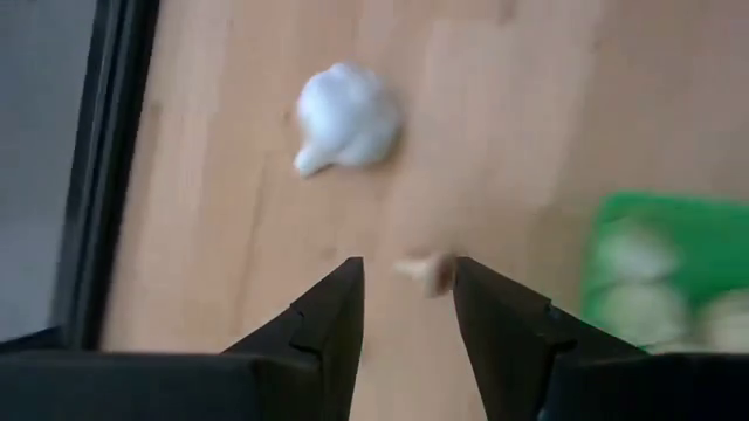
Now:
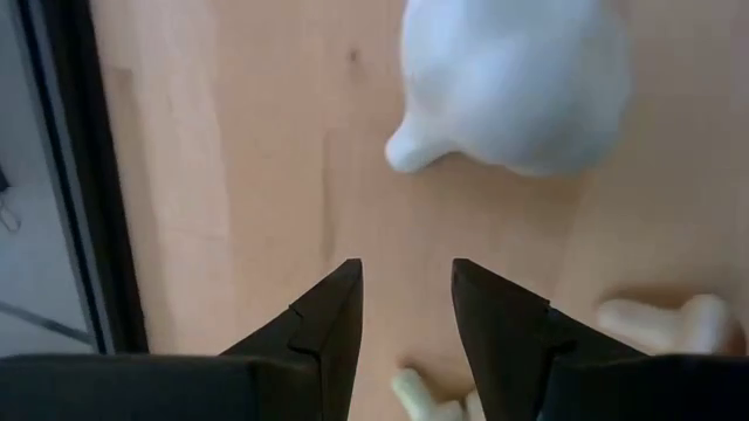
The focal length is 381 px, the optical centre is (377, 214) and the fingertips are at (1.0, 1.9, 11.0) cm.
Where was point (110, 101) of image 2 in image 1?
[142, 122]
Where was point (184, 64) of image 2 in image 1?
[195, 106]
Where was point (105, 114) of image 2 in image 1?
[136, 128]
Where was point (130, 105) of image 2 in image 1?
[154, 127]
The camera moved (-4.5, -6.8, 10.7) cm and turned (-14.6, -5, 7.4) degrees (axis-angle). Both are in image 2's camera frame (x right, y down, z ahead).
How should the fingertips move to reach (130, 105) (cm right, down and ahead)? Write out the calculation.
Same point in image 1: (154, 127)
Lens distortion: small
Corrected for the turn = (154, 127) rotated by (14.6, 5, -7.4) degrees = (164, 53)
Disparity in y = 53 - 105 = -52 px
Pixels from centre = 53 - 214 = -161 px
Depth = (focal length * move down - pixels from centre * move ahead) / disparity = (381 * (-6.8) - (-161) * 10.7) / (-52) = (-2590.8 - (-1722.7)) / (-52) = -868.1 / (-52) = 16.7 cm
Right of the camera ~ -11.0 cm
Down from the camera ~ -4.8 cm
From the fingertips = (right, down, depth) - fingertips = (-11.0, -4.8, 16.7) - (1.0, 1.9, 11.0) = (-12.0, -6.7, 5.7) cm
Is that point where the fingertips would close? no
